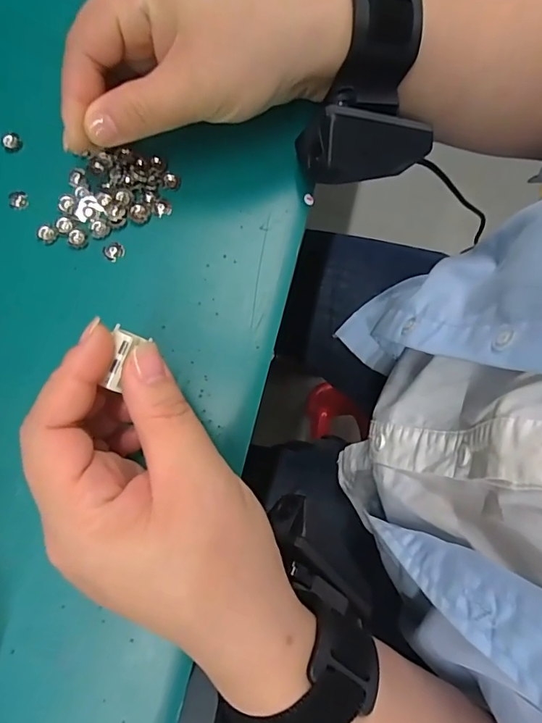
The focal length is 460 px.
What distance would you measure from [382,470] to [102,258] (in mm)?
205

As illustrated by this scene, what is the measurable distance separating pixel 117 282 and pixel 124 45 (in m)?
0.103

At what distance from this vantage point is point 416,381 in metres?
0.273

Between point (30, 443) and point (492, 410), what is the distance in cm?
18.1

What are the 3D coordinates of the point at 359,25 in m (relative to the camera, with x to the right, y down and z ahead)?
(0.039, -0.149, 0.203)

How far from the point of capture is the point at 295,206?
0.810 feet

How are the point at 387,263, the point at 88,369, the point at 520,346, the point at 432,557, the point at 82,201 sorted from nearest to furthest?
the point at 88,369, the point at 520,346, the point at 432,557, the point at 82,201, the point at 387,263

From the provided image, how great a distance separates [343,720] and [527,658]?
0.069 meters

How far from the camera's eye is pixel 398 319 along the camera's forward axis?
294 millimetres

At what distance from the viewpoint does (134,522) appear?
0.144m

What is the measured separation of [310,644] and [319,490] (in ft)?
0.897

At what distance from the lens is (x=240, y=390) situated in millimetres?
224

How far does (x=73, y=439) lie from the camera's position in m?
0.149

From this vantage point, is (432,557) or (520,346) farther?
(432,557)

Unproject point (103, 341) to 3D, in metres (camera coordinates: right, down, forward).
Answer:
(-0.060, -0.007, 0.163)

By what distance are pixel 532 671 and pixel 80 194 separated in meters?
0.281

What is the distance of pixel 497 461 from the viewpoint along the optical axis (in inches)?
7.20

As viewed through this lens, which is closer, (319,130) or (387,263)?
(319,130)

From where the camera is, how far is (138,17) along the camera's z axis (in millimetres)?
186

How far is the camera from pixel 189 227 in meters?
0.241

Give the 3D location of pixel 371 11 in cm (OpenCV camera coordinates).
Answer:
(4.4, -15.3, 20.0)

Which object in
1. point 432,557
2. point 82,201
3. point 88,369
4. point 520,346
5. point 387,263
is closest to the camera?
point 88,369

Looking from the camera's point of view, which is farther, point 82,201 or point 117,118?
point 82,201
